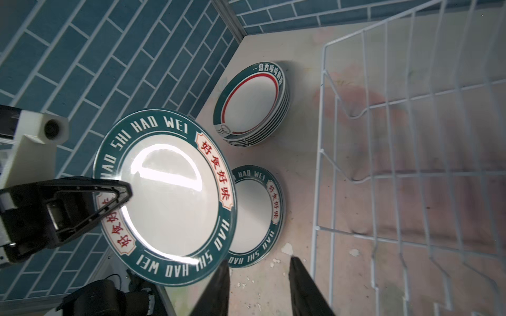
To reach the dish rack @ (433, 93) from the image centre, should the gripper move towards or away from the image's left edge?
away from
A vertical line starts at the photo's centre and slides sideways. To cross the dish rack @ (433, 93) before reaching a side edge, which way should it slide, right or left?
right
